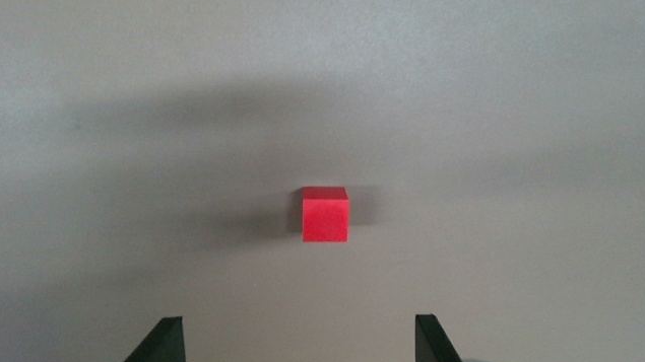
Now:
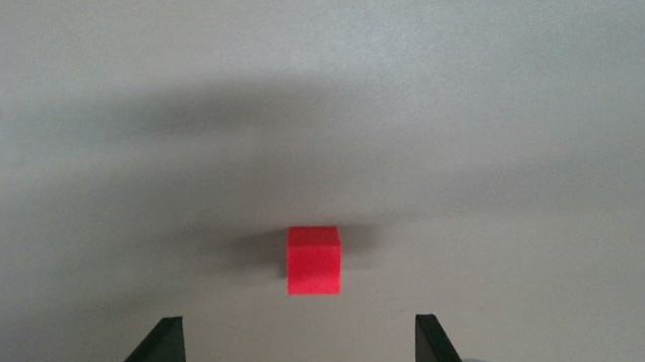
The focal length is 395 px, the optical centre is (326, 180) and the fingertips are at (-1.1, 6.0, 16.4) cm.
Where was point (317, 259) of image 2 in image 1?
[327, 213]
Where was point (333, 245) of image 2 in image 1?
[342, 201]
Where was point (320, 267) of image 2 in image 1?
[330, 220]
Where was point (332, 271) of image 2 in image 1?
[341, 224]
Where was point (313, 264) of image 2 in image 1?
[323, 216]
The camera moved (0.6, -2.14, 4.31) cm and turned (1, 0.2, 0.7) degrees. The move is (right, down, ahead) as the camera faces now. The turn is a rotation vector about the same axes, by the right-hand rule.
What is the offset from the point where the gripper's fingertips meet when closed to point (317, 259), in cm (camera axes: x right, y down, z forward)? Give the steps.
Same point in image 1: (327, 213)
Lens distortion: small
Without the rotation = (327, 213) rotated by (-1, -0.2, -0.7) degrees = (326, 220)
Disparity in y = 220 - 259 = -39 px
Pixels from centre = 220 - 180 = 40 px
Depth = (focal length × move down - pixels from centre × move ahead) / disparity = (395 × (-2.14) - 40 × 4.31) / (-39) = (-845.3 - 172.4) / (-39) = -1017.7 / (-39) = 26.1 cm
Right of the camera = (x - centre x) × depth / focal length = (317 - 326) × 26.1 / 395 = -0.6 cm
Down from the camera = (y - centre y) × depth / focal length = (259 - 180) × 26.1 / 395 = 5.2 cm
Offset = (right, down, depth) - fingertips = (-0.6, 5.2, 26.1) - (-1.1, 6.0, 16.4) = (0.5, -0.8, 9.7) cm
If I closed now, would that point be between the fingertips? no
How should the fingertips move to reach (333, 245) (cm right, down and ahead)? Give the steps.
Same point in image 1: (342, 201)
Lens distortion: small
Without the rotation = (342, 201) rotated by (-1, -0.2, -0.7) degrees = (341, 208)
Disparity in y = 208 - 245 = -37 px
Pixels from centre = 208 - 180 = 28 px
Depth = (focal length × move down - pixels from centre × move ahead) / disparity = (395 × (-2.14) - 28 × 4.31) / (-37) = (-845.3 - 120.68) / (-37) = -965.98 / (-37) = 26.1 cm
Right of the camera = (x - centre x) × depth / focal length = (333 - 326) × 26.1 / 395 = 0.5 cm
Down from the camera = (y - centre y) × depth / focal length = (245 - 180) × 26.1 / 395 = 4.3 cm
Offset = (right, down, depth) - fingertips = (0.5, 4.3, 26.1) - (-1.1, 6.0, 16.4) = (1.6, -1.7, 9.7) cm
If I closed now, would that point be between the fingertips? no
